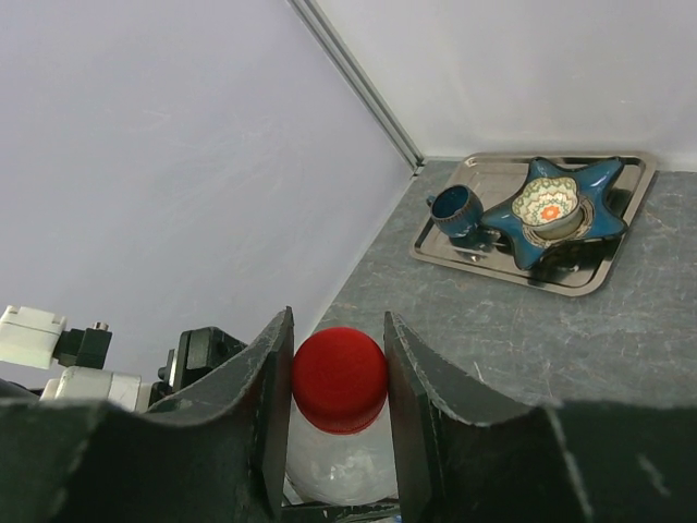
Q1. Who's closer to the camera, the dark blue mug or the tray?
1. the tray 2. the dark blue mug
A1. 1

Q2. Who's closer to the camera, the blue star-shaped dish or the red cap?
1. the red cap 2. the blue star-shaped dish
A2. 1

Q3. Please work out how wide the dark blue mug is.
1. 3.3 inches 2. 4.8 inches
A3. 1

